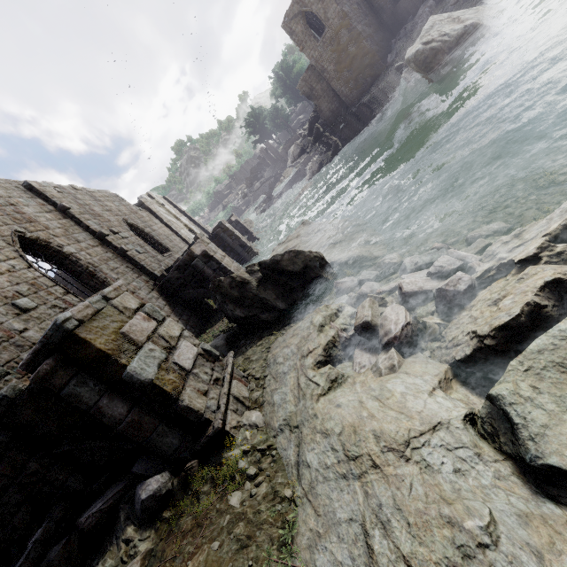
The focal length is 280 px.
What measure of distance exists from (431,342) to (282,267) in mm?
4975

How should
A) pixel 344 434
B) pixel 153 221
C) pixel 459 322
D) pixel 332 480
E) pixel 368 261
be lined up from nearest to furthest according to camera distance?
pixel 332 480 → pixel 344 434 → pixel 459 322 → pixel 368 261 → pixel 153 221

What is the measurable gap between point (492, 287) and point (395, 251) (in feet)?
12.7

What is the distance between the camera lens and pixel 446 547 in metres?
2.21

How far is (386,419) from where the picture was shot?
345 centimetres

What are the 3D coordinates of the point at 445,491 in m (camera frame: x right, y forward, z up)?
(1.49, 2.61, -1.91)

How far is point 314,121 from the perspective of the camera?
4219cm

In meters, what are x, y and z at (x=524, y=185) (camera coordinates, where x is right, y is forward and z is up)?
(5.68, 6.68, 2.31)

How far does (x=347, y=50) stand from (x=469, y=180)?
29353 mm

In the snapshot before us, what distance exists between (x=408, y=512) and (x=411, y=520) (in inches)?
2.5

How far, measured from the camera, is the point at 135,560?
3.68 meters

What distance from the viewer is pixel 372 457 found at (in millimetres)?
3229

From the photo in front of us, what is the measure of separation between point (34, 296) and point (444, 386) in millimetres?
9863

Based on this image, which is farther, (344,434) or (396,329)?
(396,329)

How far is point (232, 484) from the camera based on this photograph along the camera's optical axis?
4.21 metres

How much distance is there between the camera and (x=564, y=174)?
19.7 feet

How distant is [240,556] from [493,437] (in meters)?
3.15

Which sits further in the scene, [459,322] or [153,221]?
[153,221]

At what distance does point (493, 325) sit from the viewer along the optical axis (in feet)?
11.3

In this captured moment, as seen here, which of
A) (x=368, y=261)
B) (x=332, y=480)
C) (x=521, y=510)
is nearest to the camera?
(x=521, y=510)

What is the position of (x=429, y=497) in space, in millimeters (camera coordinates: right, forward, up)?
(1335, 2598, -1960)

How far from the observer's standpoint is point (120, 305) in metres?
5.50

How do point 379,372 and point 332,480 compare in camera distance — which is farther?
point 379,372
